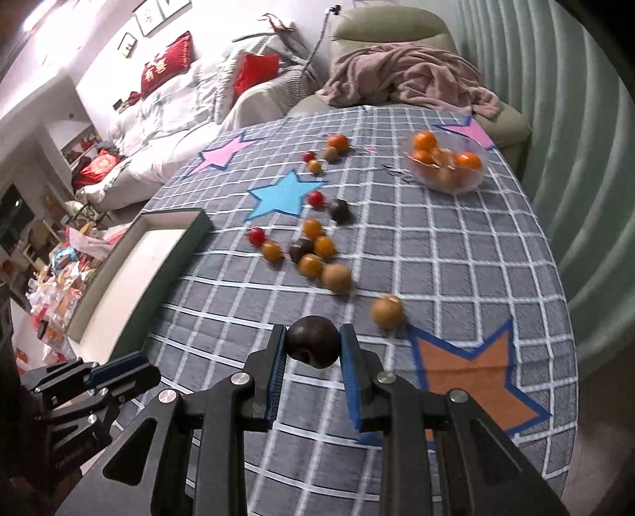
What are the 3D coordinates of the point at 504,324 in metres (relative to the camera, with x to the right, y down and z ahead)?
(0.169, 0.046, 0.161)

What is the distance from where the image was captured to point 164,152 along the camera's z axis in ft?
3.996

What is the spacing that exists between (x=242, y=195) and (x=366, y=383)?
0.369 meters

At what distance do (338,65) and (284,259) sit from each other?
92.3 cm

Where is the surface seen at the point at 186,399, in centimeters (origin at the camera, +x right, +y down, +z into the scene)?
(-4.1, 4.2, 6.5)

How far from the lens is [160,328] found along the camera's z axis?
0.815 ft

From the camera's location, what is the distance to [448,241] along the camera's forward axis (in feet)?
0.749

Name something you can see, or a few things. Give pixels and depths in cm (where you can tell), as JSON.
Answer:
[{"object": "cluster mid-table", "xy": [313, 254], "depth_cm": 25.0}, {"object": "cream floor", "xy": [139, 270], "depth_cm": 32.8}, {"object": "chair", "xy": [390, 27]}, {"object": "orange star", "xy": [472, 381], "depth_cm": 14.5}, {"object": "dark round fruit", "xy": [312, 345], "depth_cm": 10.7}]

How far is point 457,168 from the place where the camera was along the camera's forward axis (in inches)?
8.94

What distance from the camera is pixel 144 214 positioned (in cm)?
39.1

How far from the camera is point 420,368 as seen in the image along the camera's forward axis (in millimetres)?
165

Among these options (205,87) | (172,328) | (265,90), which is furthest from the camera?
(205,87)

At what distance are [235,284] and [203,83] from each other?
6.225ft

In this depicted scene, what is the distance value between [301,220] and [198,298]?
15.6cm

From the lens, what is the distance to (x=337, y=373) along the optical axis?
0.179 meters

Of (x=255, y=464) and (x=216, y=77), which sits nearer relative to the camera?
(x=255, y=464)

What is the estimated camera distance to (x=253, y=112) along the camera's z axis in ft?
2.847

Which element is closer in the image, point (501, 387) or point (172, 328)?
point (501, 387)
